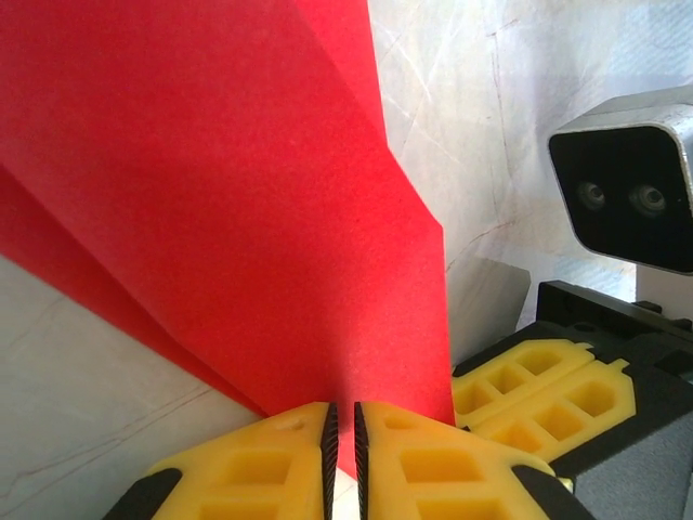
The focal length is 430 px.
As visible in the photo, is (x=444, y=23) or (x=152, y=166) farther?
(x=444, y=23)

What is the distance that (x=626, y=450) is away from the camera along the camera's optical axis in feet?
0.29

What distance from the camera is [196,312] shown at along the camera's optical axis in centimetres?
6.4

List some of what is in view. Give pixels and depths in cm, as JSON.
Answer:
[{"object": "paper", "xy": [218, 195], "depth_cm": 5.9}]

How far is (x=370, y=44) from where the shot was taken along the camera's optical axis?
7.4 cm

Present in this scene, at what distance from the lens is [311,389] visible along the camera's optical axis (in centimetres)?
8.5

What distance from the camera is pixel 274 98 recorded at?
61mm

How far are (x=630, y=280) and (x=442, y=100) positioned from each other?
0.27m

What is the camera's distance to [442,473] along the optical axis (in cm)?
7.1

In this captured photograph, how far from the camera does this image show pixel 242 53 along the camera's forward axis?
0.06 meters

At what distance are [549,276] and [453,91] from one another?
0.11m

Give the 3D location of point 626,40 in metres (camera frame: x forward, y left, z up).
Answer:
(0.162, -0.110, 0.085)

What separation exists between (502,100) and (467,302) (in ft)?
0.19

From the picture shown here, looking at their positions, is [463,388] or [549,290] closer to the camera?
[463,388]

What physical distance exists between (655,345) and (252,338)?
0.348 feet

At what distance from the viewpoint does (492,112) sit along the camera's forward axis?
0.11m

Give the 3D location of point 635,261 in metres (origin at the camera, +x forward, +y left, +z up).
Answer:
(0.121, -0.085, 0.000)

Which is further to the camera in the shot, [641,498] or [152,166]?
[641,498]
